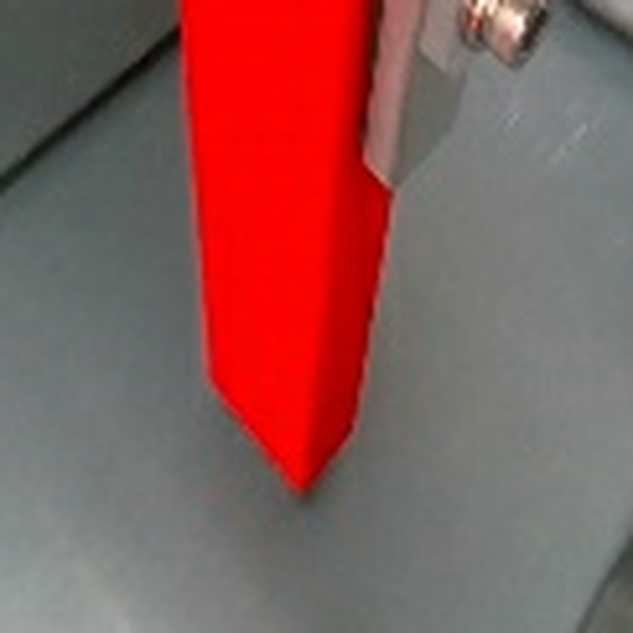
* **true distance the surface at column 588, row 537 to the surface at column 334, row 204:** 145 millimeters
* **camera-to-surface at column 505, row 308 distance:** 278 millimeters
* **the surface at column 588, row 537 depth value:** 249 millimeters
